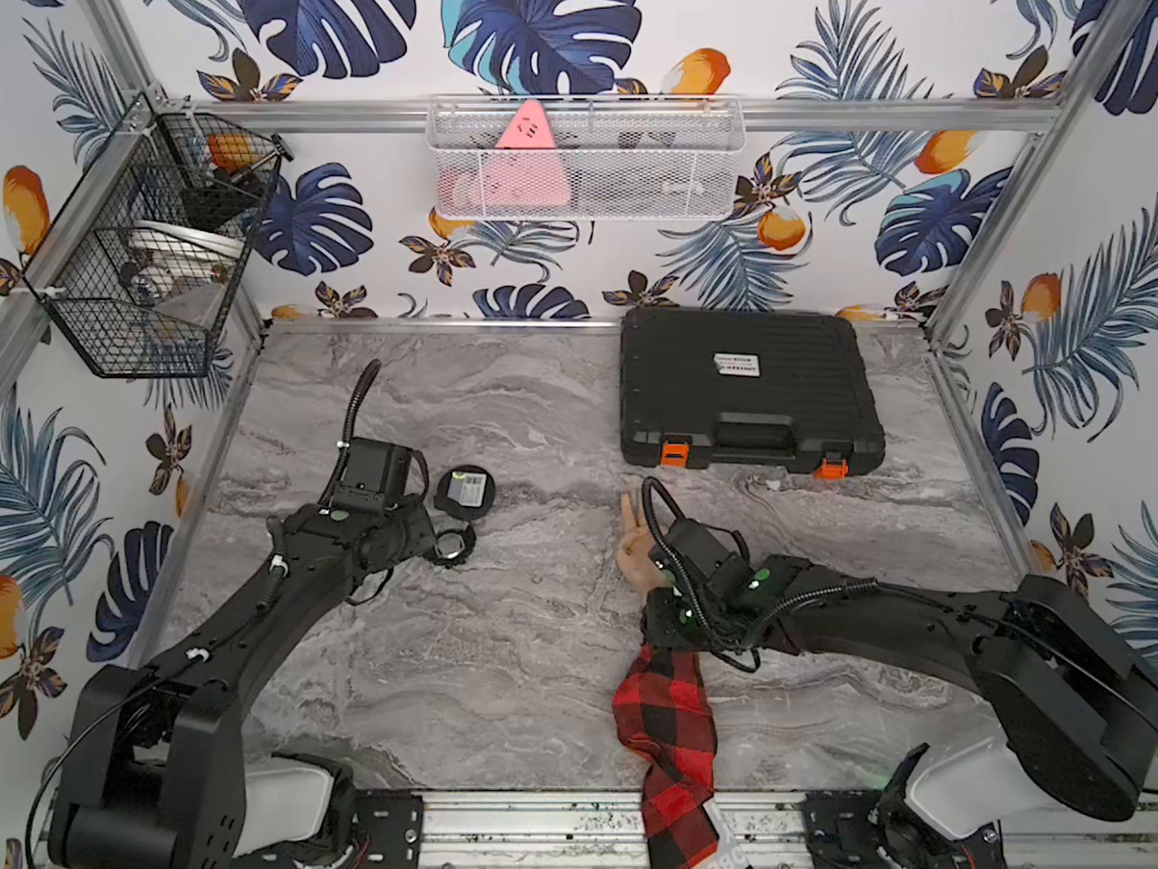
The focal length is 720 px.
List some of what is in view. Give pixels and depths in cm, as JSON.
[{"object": "black plastic tool case", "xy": [772, 390], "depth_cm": 106.5}, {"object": "red plaid sleeved forearm", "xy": [662, 705], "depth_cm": 80.6}, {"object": "pink triangular object", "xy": [527, 157], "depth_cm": 94.1}, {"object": "round black disc gadget", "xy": [466, 492], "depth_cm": 101.3}, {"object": "black wire basket", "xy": [137, 275], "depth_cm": 85.3}]
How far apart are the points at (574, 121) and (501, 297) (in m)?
0.380
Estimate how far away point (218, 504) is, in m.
1.022
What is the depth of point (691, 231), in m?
1.133
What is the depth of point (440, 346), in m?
1.214
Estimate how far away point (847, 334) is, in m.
1.140
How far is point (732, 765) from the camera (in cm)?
80.9
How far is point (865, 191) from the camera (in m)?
1.067
